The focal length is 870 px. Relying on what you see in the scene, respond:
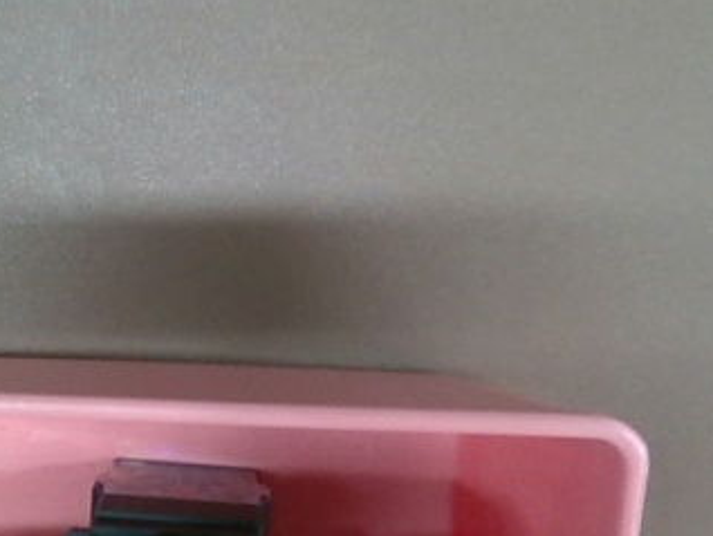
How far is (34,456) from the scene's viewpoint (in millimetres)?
191

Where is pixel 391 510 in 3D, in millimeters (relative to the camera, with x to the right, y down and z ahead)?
(8, 58, 207)

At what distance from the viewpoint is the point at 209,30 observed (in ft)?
0.638

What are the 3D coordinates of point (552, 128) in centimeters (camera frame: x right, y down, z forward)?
(4.4, -3.2, 20.9)

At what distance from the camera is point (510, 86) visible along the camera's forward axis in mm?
207

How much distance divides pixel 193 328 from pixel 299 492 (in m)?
0.046

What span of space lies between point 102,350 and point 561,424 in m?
0.106

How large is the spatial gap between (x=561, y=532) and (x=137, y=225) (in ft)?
0.359

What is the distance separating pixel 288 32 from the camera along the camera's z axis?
197mm

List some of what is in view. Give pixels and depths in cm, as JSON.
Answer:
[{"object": "pink bin", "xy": [171, 402], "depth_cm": 13.1}]

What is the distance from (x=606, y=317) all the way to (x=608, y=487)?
73 millimetres

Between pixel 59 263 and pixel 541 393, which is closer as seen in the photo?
pixel 59 263

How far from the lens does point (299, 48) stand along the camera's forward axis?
19.8 centimetres

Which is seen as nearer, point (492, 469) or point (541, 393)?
point (492, 469)

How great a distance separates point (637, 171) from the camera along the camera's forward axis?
0.214m

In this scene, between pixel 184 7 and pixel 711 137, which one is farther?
pixel 711 137

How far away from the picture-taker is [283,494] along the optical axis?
0.202 meters

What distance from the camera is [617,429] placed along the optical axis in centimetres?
14.2
